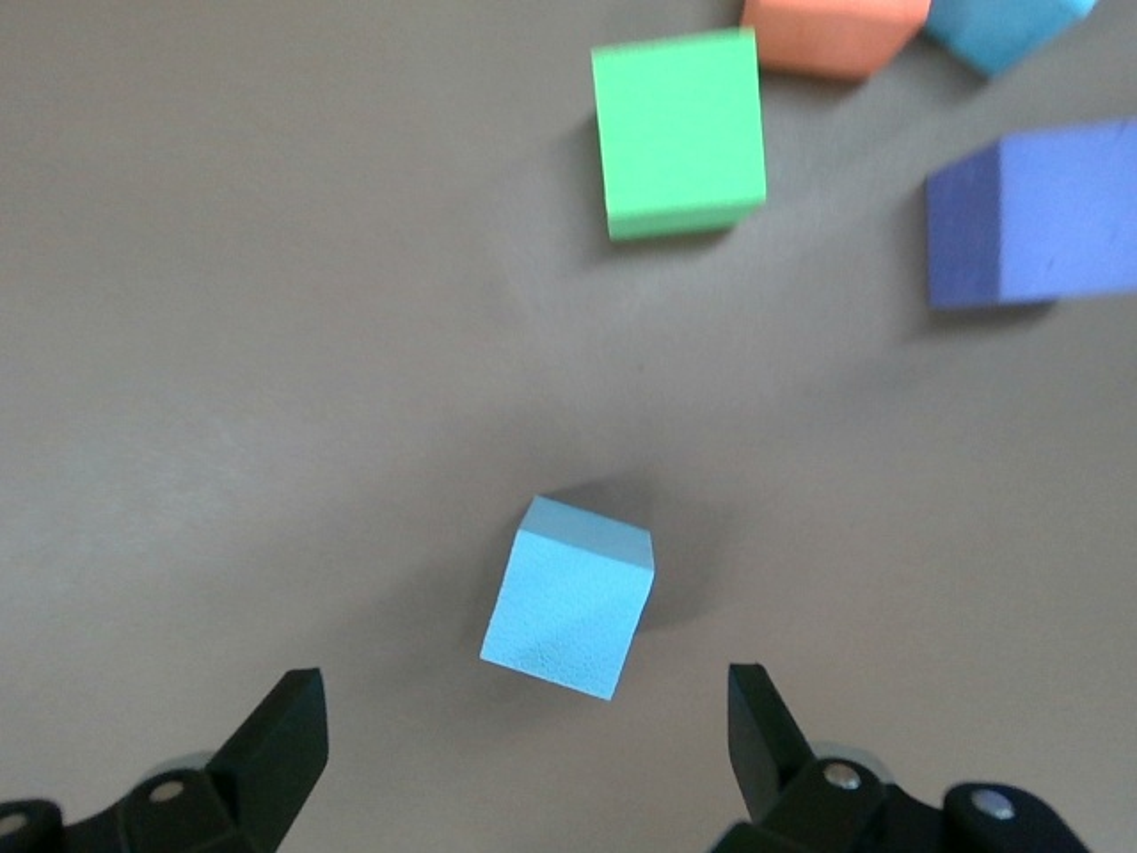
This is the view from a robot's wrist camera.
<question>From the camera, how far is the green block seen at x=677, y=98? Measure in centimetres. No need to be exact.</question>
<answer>26 centimetres</answer>
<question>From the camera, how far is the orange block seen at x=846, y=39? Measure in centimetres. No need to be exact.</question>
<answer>27 centimetres</answer>
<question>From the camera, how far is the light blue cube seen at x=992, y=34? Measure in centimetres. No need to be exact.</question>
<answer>28 centimetres</answer>
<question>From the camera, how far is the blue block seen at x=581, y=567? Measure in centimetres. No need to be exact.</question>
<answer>28 centimetres</answer>
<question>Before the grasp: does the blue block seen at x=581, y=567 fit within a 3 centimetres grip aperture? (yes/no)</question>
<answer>no</answer>
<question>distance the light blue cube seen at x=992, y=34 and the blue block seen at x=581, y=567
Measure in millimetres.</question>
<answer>274 millimetres</answer>
